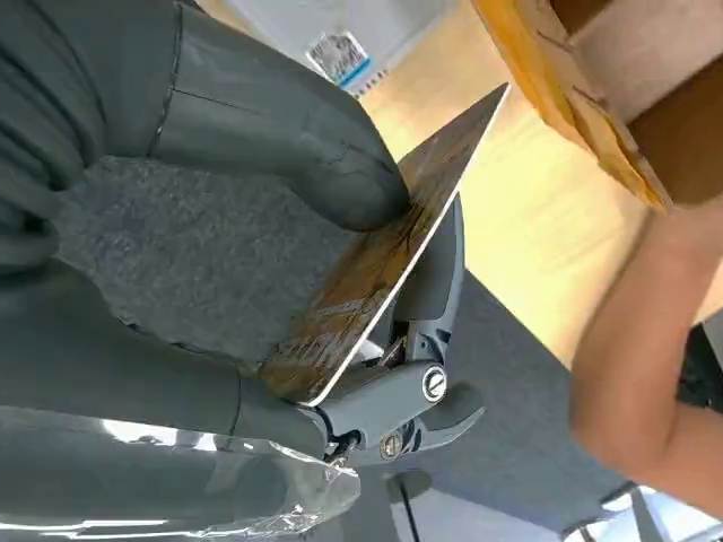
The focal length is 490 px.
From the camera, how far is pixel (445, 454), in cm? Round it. About 212 centimetres from the camera.
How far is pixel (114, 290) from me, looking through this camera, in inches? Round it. Approximately 47 inches.
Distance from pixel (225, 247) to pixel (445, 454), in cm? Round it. 144 centimetres or so.
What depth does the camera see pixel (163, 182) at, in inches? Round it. 42 inches from the camera.
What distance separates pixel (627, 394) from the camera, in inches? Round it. About 17 inches.
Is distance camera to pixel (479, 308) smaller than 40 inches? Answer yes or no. no
